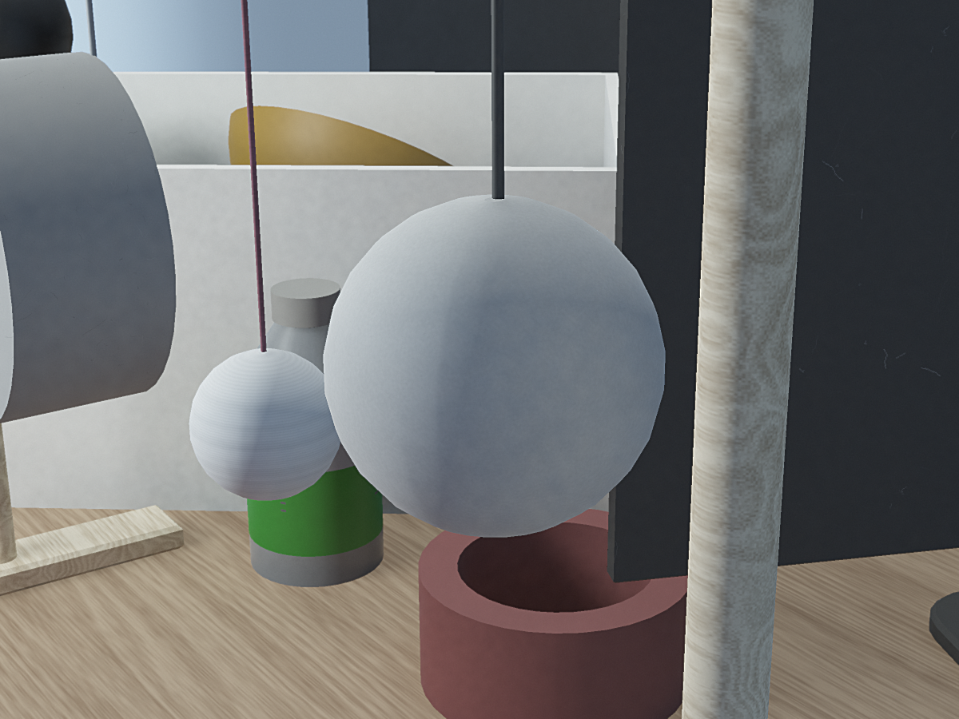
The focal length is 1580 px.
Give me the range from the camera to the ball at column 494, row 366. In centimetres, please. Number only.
27.7
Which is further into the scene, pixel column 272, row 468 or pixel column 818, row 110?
pixel column 818, row 110
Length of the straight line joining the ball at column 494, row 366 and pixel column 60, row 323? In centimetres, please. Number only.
20.3
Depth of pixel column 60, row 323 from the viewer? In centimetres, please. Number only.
44.1
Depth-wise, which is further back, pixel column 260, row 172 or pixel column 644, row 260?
pixel column 260, row 172
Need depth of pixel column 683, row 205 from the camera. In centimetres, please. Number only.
49.3
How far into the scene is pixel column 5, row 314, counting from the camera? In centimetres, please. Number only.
43.6
